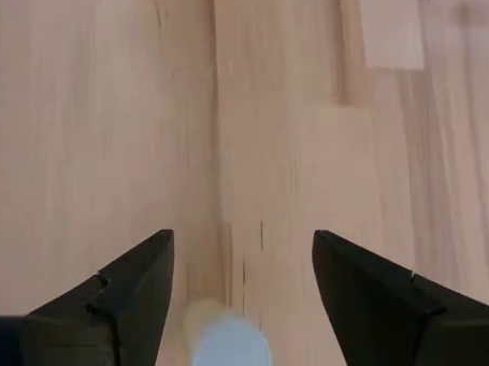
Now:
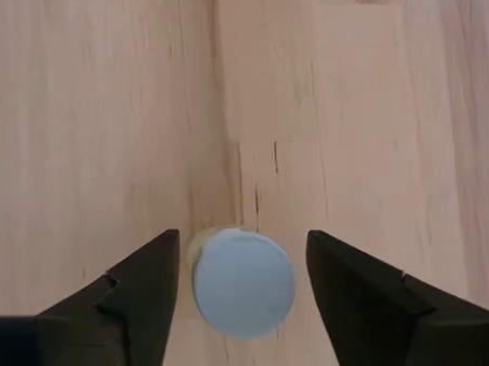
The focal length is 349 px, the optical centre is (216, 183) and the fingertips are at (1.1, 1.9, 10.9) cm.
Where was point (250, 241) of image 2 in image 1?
[237, 328]
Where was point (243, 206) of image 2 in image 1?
[232, 282]
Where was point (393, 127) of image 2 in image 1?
[362, 212]
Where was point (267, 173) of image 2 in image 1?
[253, 250]
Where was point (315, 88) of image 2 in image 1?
[298, 177]
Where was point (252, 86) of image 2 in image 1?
[244, 173]
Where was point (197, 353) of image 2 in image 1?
out of view
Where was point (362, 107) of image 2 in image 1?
[337, 195]
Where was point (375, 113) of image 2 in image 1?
[347, 200]
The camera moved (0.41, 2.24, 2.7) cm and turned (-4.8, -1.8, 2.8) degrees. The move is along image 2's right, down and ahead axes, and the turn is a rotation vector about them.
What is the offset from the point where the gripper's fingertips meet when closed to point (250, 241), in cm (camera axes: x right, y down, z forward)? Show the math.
Same point in image 1: (237, 328)
Lens distortion: small
With the camera's turn undone = (237, 328) rotated by (4.8, 1.8, -2.8) degrees = (253, 294)
Disparity in y = 294 - 241 = 53 px
Pixels from centre = 294 - 183 = 111 px
Depth = (focal length * move down - pixels from centre * move ahead) / disparity = (349 * 2.24 - 111 * 2.7) / 53 = (781.76 - 299.7) / 53 = 482.06 / 53 = 9.1 cm
Right of the camera = (x - centre x) * depth / focal length = (250 - 216) * 9.1 / 349 = 0.9 cm
Down from the camera = (y - centre y) * depth / focal length = (241 - 183) * 9.1 / 349 = 1.5 cm
From the fingertips = (right, down, depth) - fingertips = (0.9, 1.5, 9.1) - (1.1, 1.9, 10.9) = (-0.2, -0.4, -1.8) cm
Between the fingers? yes
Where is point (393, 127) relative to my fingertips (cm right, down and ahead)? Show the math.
Same point in image 1: (362, 212)
Lens distortion: small
With the camera's turn undone = (362, 212) rotated by (4.8, 1.8, -2.8) degrees = (375, 175)
Disparity in y = 175 - 127 = 48 px
Pixels from centre = 175 - 183 = -8 px
Depth = (focal length * move down - pixels from centre * move ahead) / disparity = (349 * 2.24 - (-8) * 2.7) / 48 = (781.76 - (-21.6)) / 48 = 803.36 / 48 = 16.7 cm
Right of the camera = (x - centre x) * depth / focal length = (393 - 216) * 16.7 / 349 = 8.5 cm
Down from the camera = (y - centre y) * depth / focal length = (127 - 183) * 16.7 / 349 = -2.7 cm
From the fingertips = (right, down, depth) - fingertips = (8.5, -2.7, 16.7) - (1.1, 1.9, 10.9) = (7.4, -4.6, 5.8) cm
Between the fingers? no
